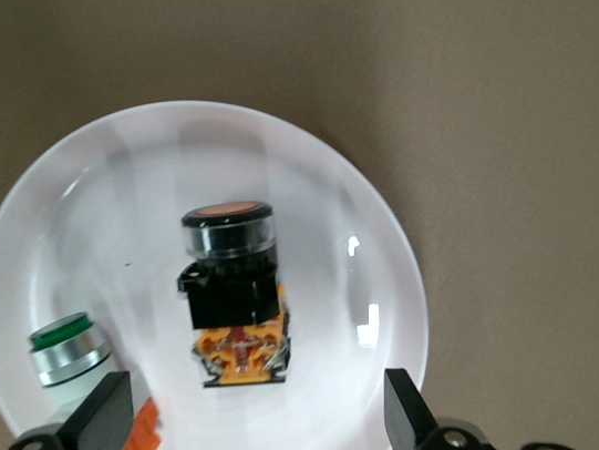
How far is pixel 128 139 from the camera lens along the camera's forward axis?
0.166 metres

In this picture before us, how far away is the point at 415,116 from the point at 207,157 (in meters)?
0.085

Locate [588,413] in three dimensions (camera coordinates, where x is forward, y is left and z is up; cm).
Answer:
(18.8, -12.5, -8.2)

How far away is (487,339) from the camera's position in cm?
18.5

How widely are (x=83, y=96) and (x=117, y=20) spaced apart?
34 millimetres

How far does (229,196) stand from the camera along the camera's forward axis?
0.577 feet

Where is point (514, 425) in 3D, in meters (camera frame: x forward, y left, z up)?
(0.190, -0.094, -0.088)

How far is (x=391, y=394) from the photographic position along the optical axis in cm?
13.8

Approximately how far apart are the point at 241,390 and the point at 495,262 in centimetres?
12.2

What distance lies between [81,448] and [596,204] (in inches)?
7.85

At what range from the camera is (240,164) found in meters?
0.172

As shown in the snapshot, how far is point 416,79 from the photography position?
169mm

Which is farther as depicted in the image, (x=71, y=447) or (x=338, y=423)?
(x=338, y=423)

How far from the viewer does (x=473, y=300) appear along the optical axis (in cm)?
18.2

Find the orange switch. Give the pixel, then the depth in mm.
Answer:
(229, 292), 153 mm

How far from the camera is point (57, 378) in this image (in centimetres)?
16.0

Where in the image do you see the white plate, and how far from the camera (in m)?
[372, 232], 0.170 m

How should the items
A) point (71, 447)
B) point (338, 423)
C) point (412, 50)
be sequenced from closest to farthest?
point (71, 447)
point (412, 50)
point (338, 423)
